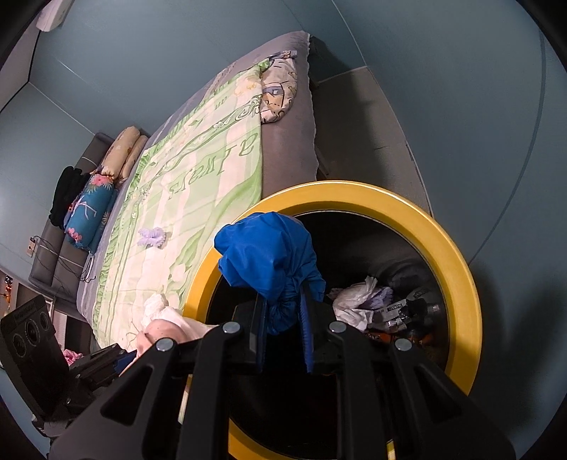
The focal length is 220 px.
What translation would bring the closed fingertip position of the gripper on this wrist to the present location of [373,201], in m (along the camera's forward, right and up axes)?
(0.028, 0.068, 0.058)

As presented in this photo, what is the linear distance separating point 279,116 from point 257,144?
0.390 feet

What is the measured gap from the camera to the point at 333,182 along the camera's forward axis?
18.1 cm

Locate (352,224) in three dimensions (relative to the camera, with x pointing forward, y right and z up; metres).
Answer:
(0.191, 0.063, 0.005)

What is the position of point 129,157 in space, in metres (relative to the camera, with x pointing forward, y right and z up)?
(1.590, -1.441, 0.679)

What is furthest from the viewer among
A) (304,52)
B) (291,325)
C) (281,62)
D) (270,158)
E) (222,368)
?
(304,52)

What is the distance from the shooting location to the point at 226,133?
51.8 cm

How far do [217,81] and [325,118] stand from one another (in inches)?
28.65

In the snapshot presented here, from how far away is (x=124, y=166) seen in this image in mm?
1544

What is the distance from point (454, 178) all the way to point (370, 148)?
1.963 ft

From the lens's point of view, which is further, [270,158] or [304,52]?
[304,52]

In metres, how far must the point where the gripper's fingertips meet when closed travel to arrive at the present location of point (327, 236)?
0.109

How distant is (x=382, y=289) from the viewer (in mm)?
310

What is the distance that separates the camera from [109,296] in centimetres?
64.5

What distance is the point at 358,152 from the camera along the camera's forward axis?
0.879 meters

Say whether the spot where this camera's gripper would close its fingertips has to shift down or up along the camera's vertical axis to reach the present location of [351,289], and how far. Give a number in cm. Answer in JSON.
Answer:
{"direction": "down", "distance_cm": 5.5}

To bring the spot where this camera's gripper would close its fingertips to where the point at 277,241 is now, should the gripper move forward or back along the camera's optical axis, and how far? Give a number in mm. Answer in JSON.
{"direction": "back", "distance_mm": 22}

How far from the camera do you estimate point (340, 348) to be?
0.070 metres

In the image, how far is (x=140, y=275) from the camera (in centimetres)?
50.5

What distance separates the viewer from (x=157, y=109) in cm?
156.6

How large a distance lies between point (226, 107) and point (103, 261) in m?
1.124

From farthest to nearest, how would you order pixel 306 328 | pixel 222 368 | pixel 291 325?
pixel 291 325 > pixel 306 328 > pixel 222 368

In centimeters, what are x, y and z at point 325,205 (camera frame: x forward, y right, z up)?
(19.0, 3.7, 2.1)

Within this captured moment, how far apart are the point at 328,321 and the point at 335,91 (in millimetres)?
1478

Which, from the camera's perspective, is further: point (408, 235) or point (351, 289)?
point (351, 289)

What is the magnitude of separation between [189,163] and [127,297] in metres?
0.450

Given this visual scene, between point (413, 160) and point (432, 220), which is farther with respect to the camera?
point (413, 160)
